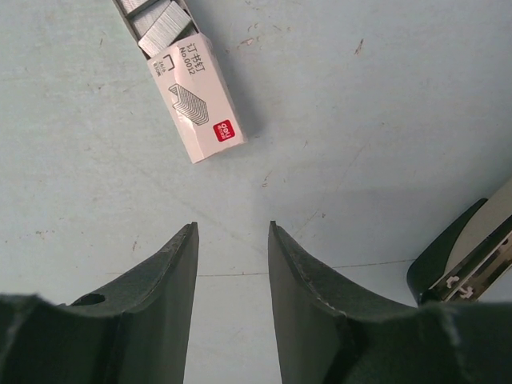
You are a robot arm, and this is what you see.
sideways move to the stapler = 12.4 centimetres to the right.
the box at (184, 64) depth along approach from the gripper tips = 6.4 centimetres.
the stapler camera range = 16.5 centimetres.
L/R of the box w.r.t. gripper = Left.
